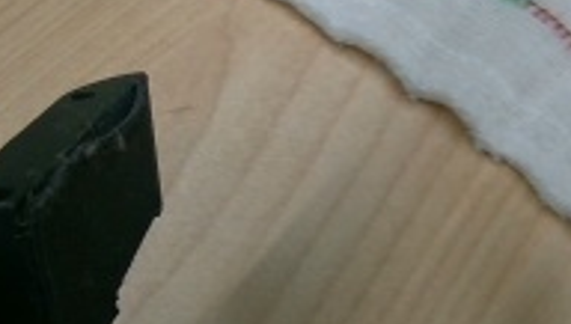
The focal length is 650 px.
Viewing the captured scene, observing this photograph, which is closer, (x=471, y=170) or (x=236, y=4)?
(x=471, y=170)

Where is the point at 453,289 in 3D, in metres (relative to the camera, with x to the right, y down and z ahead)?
(0.031, 0.024, 0.118)

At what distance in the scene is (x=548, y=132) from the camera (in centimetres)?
12.8

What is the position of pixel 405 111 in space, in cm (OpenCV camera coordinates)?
(2.6, -1.1, 13.4)

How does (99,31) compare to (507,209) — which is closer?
(507,209)

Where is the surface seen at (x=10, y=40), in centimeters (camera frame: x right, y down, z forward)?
(-6.2, -2.8, 15.3)

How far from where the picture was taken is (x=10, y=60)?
15.1 cm

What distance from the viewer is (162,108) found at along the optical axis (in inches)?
5.56

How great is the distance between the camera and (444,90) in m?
0.135

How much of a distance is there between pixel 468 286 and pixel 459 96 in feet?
0.132

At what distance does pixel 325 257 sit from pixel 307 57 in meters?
0.045

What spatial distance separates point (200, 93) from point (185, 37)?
16 mm

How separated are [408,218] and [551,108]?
0.039 metres

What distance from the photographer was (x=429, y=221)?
4.88 inches

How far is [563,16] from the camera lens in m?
0.139

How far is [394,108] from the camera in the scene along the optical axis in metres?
0.135

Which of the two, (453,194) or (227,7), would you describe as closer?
(453,194)

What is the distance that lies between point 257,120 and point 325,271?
36 mm

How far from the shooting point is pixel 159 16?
15.1 cm

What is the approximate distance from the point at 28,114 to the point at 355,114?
7.0cm

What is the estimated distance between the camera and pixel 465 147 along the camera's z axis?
129 millimetres
